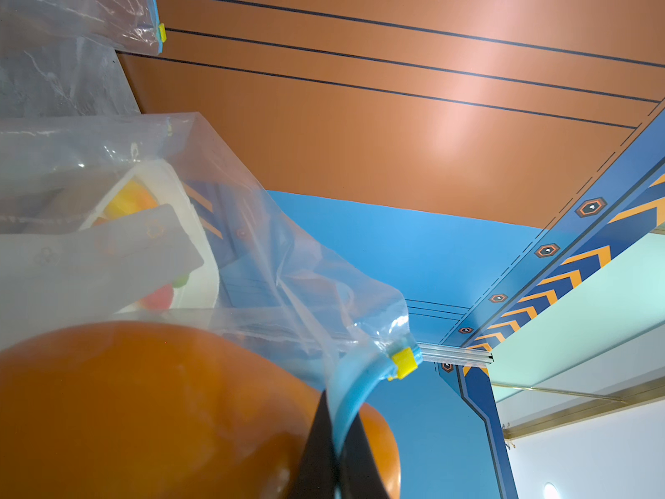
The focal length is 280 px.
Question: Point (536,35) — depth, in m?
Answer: About 0.331 metres.

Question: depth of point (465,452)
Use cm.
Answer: Depth: 83.8 centimetres.

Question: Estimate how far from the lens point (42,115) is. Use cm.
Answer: Maybe 29.2 centimetres.

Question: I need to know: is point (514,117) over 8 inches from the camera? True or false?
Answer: True.

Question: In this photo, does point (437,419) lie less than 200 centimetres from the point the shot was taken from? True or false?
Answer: True.

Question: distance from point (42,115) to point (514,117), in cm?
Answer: Close to 58.2 centimetres.

